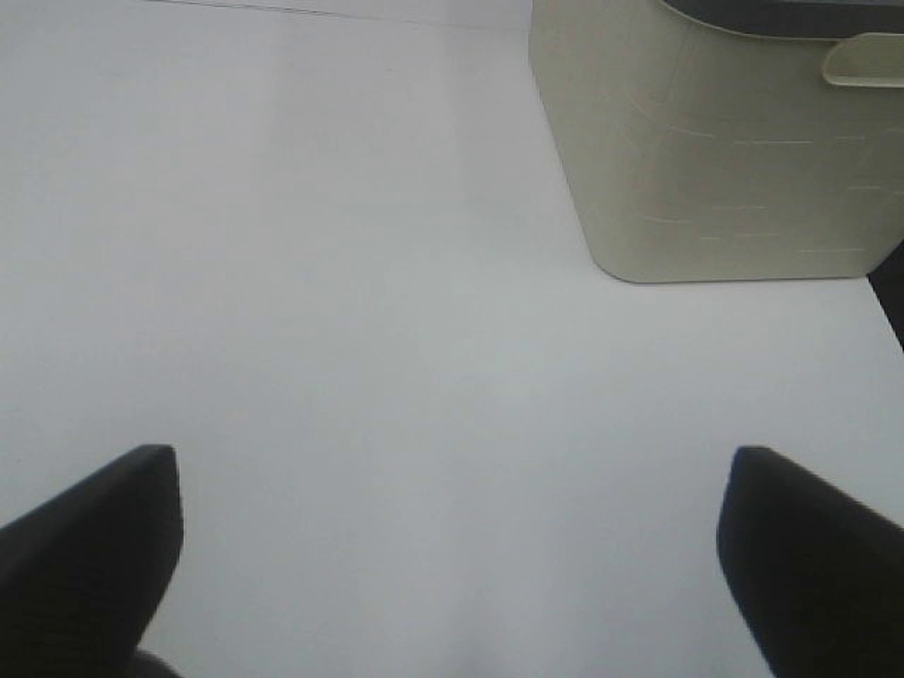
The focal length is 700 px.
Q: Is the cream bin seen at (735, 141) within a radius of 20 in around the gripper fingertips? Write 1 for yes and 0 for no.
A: 1
